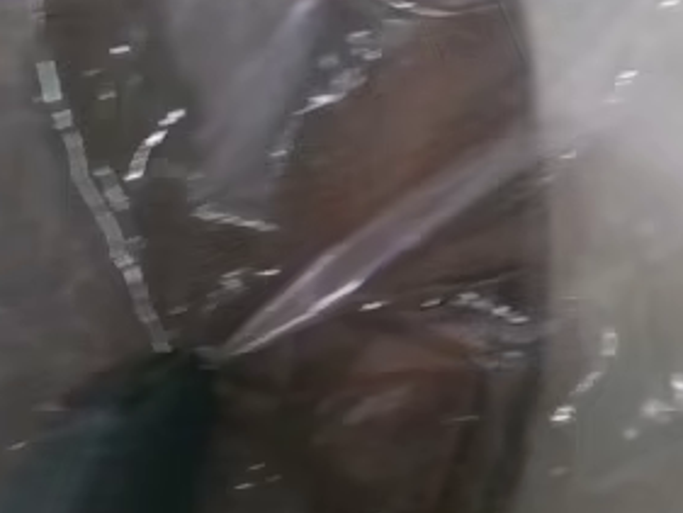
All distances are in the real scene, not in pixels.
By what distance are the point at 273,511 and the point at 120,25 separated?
0.174ft

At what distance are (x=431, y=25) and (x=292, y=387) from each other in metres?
0.04

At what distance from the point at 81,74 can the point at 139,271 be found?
0.83 inches

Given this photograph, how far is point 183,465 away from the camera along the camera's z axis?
3.78 inches

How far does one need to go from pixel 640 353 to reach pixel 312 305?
0.130 feet

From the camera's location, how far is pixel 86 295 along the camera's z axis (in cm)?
10.0

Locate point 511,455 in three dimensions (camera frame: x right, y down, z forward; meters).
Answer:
(0.018, 0.021, 0.101)

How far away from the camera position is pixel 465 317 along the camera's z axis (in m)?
0.10

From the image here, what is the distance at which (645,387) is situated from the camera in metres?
0.11

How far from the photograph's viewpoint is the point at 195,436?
9.8 centimetres

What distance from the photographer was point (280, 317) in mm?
102

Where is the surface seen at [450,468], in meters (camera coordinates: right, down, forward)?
(0.012, 0.022, 0.099)

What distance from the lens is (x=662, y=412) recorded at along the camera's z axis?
0.354ft

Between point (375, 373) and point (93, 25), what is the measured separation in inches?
1.82

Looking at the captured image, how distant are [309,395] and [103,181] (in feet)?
0.10

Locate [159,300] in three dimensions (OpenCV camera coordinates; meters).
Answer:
(-0.019, 0.005, 0.101)

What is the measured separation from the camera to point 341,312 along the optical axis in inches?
4.00

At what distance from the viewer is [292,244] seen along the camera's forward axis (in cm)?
10.3
